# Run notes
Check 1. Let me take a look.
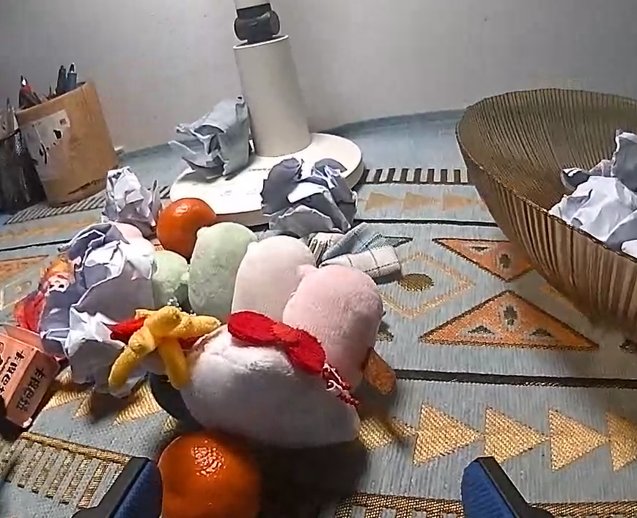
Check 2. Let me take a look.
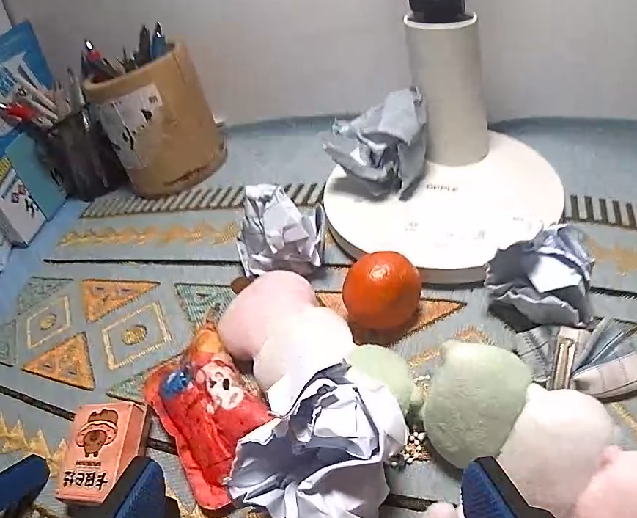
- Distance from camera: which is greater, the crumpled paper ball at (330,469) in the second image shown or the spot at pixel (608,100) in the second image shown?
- The spot at pixel (608,100) in the second image shown
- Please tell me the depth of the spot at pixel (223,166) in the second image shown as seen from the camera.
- ~16.0 inches
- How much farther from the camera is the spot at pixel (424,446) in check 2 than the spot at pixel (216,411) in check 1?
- 2.0 inches
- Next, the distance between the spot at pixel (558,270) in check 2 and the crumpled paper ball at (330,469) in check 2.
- ~5.3 inches
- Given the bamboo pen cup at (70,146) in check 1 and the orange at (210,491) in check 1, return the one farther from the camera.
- The bamboo pen cup
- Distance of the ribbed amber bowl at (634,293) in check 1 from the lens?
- ~4.9 inches
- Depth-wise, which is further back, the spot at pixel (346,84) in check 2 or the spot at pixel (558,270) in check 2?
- The spot at pixel (346,84) in check 2
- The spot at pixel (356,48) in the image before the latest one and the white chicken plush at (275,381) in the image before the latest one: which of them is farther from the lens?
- The spot at pixel (356,48) in the image before the latest one
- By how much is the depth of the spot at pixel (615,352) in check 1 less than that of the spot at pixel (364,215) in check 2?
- 4.0 inches
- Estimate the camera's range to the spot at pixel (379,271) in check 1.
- ~9.5 inches
